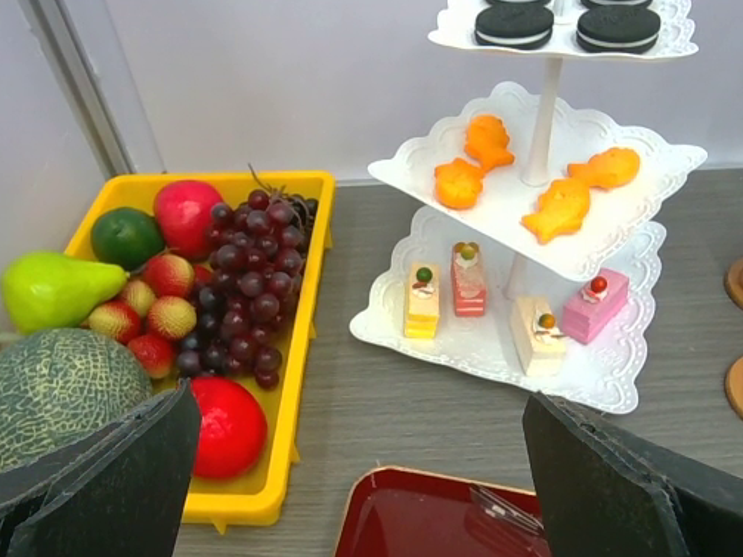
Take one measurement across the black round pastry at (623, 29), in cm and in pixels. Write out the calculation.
Real size: about 4.4 cm
Opposite edges: (578, 28), (659, 31)
Apparent size = sqrt((659 - 578)^2 + (31 - 28)^2) = 81 px
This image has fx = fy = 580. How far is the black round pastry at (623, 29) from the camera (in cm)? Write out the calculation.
Depth = focal length * real size / apparent size = 580 * 4.4 / 81 = 31.5 cm
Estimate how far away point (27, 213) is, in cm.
53.4
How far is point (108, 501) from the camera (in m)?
0.10
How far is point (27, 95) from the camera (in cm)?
53.8
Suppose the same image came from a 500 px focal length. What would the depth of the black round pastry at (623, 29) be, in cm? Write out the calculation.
Depth = focal length * real size / apparent size = 500 * 4.4 / 81 = 27.2 cm
